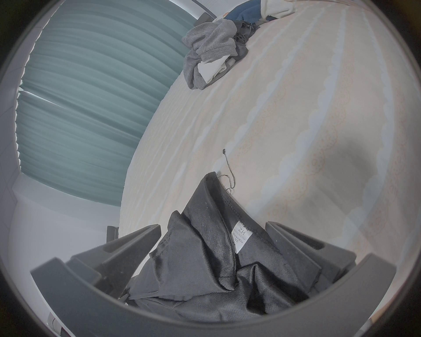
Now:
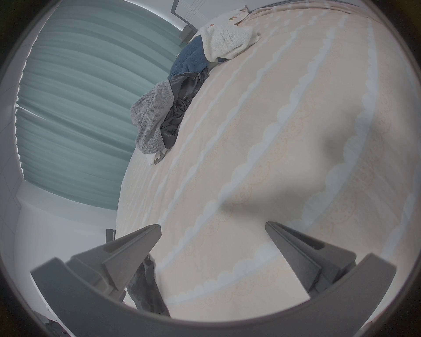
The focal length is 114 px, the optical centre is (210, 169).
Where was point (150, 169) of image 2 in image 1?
[198, 96]
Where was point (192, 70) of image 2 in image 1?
[246, 20]
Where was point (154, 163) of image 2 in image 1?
[211, 82]
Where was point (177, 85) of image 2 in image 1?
[238, 24]
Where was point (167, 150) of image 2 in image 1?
[235, 62]
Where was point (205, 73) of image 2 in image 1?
[255, 26]
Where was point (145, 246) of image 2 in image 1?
on the gripper
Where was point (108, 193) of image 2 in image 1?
[109, 186]
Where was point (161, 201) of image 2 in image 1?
[251, 86]
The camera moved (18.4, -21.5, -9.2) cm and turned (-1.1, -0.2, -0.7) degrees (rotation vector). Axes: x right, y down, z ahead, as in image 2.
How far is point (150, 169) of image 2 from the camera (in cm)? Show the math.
In image 1: (198, 96)
Lens distortion: too large to triangulate
Depth by eye ≈ 38.1 cm
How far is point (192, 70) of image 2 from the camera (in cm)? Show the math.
In image 1: (246, 20)
Lens distortion: too large to triangulate
Depth by eye ≈ 27.2 cm
